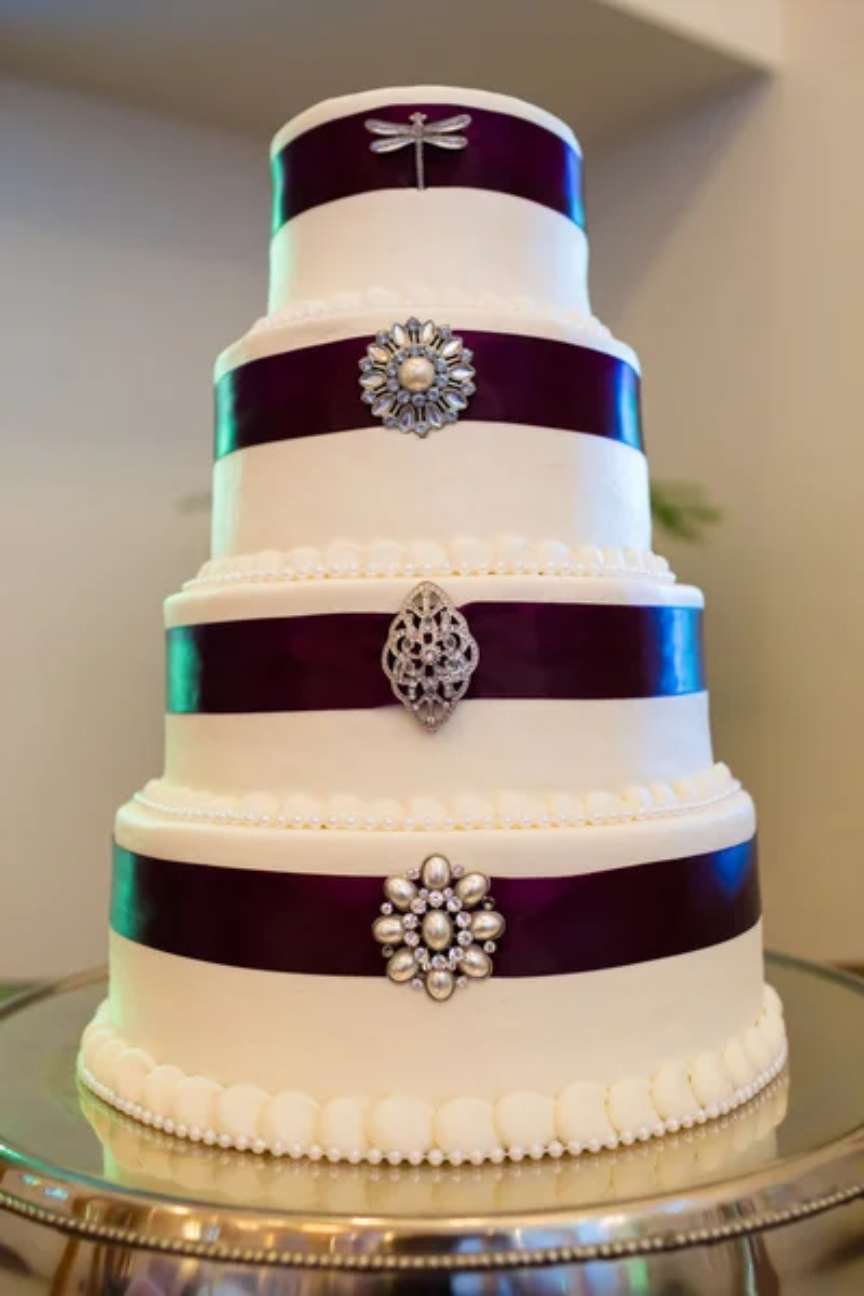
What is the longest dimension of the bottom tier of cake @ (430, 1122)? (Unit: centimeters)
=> approximately 31.2 cm
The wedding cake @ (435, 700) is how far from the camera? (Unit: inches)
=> approximately 32.8 in
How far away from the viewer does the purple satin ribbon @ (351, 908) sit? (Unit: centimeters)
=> approximately 81.7 cm
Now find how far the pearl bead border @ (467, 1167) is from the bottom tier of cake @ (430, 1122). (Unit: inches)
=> approximately 1.0 in
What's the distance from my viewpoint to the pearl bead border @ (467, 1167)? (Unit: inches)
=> approximately 30.8 in
